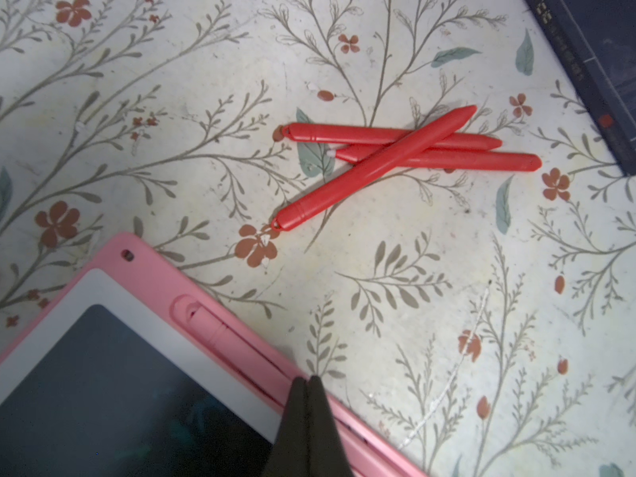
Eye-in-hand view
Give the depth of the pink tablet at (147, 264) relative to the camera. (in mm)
Around 97 millimetres

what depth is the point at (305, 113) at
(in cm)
Around 12.7 centimetres

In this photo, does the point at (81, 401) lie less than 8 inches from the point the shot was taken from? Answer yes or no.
Yes

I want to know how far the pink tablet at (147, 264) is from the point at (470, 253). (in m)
Around 0.142 metres

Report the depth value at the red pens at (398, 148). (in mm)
Around 124 millimetres

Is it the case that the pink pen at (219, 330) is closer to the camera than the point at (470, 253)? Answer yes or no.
Yes

